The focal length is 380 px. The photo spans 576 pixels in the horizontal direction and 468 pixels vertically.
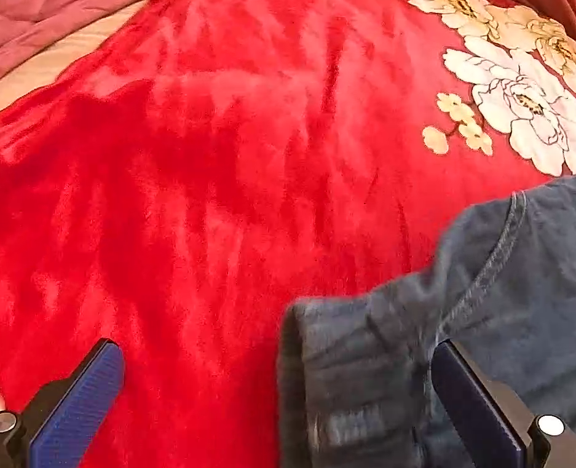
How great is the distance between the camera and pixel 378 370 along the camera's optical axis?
105mm

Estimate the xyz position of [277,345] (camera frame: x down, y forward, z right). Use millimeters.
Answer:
(38, 125, -3)

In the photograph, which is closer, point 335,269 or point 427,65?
point 335,269

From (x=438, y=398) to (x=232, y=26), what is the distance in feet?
0.774

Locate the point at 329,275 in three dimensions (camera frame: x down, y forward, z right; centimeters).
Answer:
(1.5, 14.2, 1.6)

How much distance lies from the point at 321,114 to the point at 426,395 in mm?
137

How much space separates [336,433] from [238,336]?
0.047m

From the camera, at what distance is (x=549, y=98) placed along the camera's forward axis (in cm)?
24.8

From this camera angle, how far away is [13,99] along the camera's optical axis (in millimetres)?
189

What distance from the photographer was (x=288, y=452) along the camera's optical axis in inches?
4.06

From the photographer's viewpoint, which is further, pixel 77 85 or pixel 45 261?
pixel 77 85

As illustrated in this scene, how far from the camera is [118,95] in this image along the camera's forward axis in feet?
0.521

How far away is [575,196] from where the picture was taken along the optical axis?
0.154m

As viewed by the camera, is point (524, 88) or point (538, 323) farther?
point (524, 88)

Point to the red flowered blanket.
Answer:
(213, 125)

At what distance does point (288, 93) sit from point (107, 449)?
176 millimetres

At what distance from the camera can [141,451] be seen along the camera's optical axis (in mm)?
96

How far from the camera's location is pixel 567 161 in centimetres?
21.0
